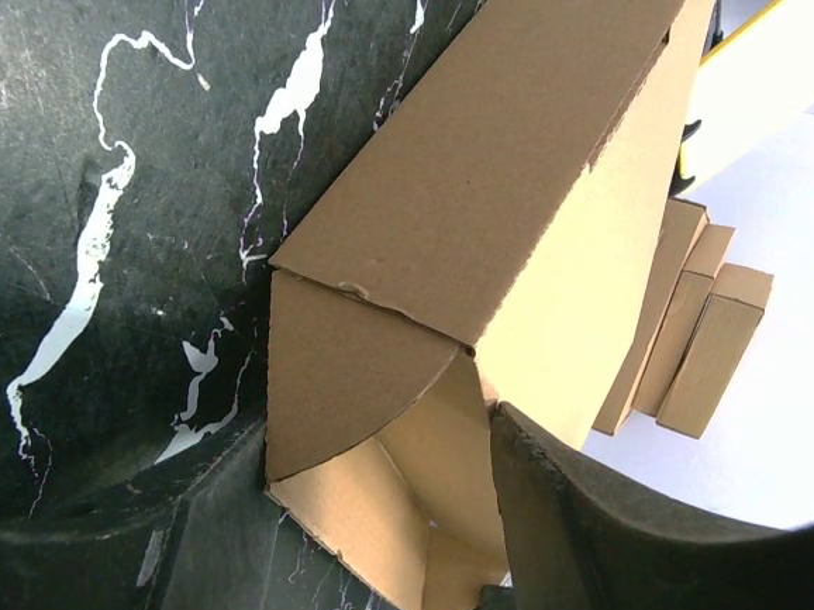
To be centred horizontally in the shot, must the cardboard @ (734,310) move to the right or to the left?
Left

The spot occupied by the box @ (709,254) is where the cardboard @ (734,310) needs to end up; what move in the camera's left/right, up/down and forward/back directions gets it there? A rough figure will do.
Left: 2 cm, then up: 6 cm, then forward: 2 cm

